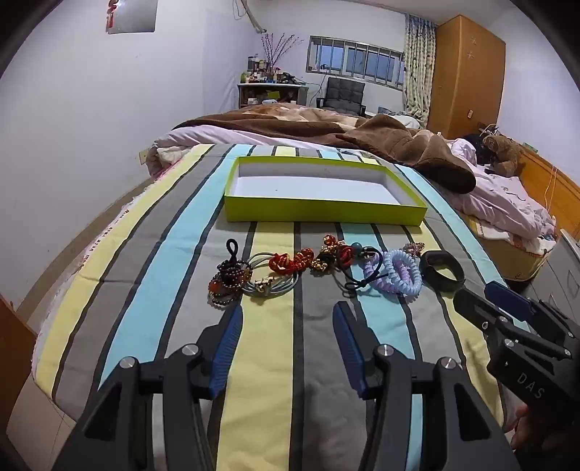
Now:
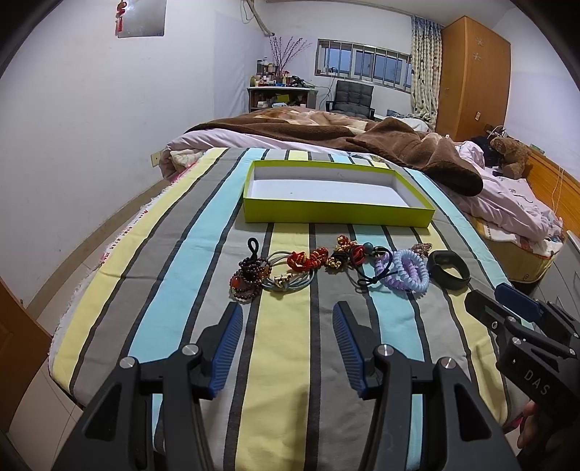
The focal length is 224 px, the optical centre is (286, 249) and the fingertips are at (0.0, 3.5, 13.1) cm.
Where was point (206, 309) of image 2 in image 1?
[184, 315]
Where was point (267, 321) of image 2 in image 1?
[247, 328]
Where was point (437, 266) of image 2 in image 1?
[430, 268]
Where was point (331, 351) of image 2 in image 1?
[315, 362]
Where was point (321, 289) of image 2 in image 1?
[305, 293]
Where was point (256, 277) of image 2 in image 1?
[236, 281]
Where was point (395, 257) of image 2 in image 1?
[386, 258]
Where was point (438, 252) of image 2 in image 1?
[431, 252]
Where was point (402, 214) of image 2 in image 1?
[393, 212]
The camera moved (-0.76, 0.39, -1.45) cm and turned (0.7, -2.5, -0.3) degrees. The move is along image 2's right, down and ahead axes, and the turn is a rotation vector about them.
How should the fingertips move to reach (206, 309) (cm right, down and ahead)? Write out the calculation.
In image 1: (184, 315)
Lens distortion: too large to triangulate
Depth ≈ 18.1 cm
Right of the camera ≈ -6.9 cm
Down from the camera ≈ 5.2 cm
Offset = (right, down, depth) - fingertips = (-6.9, 5.2, 18.1) - (0.0, 3.5, 13.1) = (-6.9, 1.7, 5.0) cm
If I closed now, would that point be between the fingertips? no
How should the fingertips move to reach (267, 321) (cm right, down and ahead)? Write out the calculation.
In image 1: (247, 328)
Lens distortion: too large to triangulate
Depth ≈ 17.7 cm
Right of the camera ≈ -1.6 cm
Down from the camera ≈ 5.9 cm
Offset = (right, down, depth) - fingertips = (-1.6, 5.9, 17.7) - (0.0, 3.5, 13.1) = (-1.6, 2.4, 4.6) cm
If I closed now, would that point be between the fingertips? no
